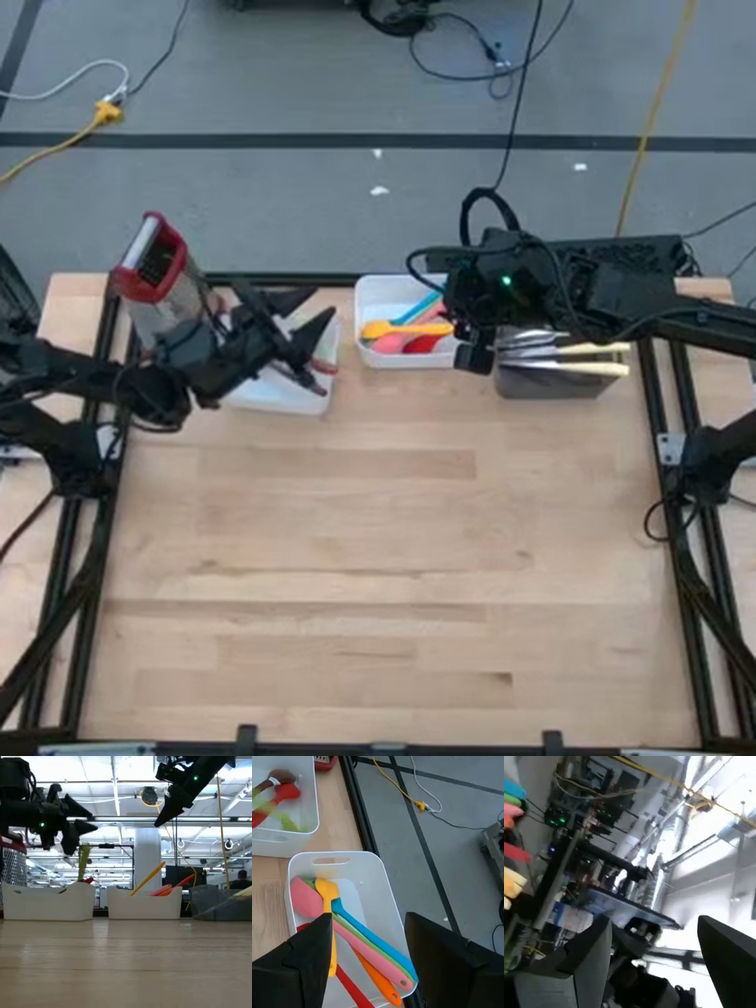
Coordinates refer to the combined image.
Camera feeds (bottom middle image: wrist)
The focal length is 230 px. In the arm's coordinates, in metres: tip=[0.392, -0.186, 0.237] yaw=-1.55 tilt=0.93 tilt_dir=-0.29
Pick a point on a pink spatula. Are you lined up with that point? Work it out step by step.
Pink spatula: at (307, 898)
Where the gripper would land, going straight down: (286, 979)
Gap right in the picture ≈ 0.009 m
Gap up in the picture ≈ 0.099 m
Picture right, in the arm's axes = (cos(yaw), sin(yaw)) = (cos(-1.55), sin(-1.55)) = (0.021, -1.000)
Picture up, in the arm's axes = (-sin(yaw), cos(yaw)) = (1.000, 0.021)
Move = gap right · picture right + gap up · picture up = 0.009 · (0.021, -1.000) + 0.099 · (1.000, 0.021) = (0.099, -0.007) m
Goal = tip + move = (0.392, -0.186) + (0.099, -0.007) = (0.491, -0.193) m
Length of the move = √(0.099² + (-0.007)²) = 0.099 m
Lined up (within 0.02 m)? 0.099 ≥ 0.02, so no
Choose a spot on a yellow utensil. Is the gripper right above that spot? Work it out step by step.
Yellow utensil: at (326, 892)
Where the gripper would land, going straight down: (286, 979)
Gap right in the picture ≈ 0.033 m
Gap up in the picture ≈ 0.110 m
Picture right, in the arm's axes = (cos(yaw), sin(yaw)) = (cos(-1.55), sin(-1.55)) = (0.021, -1.000)
Picture up, in the arm's axes = (-sin(yaw), cos(yaw)) = (1.000, 0.021)
Move = gap right · picture right + gap up · picture up = 0.033 · (0.021, -1.000) + 0.110 · (1.000, 0.021) = (0.111, -0.031) m
Goal = tip + move = (0.392, -0.186) + (0.111, -0.031) = (0.503, -0.217) m
Length of the move = √(0.111² + (-0.031)²) = 0.115 m
Lined up (within 0.02 m)? 0.115 ≥ 0.02, so no
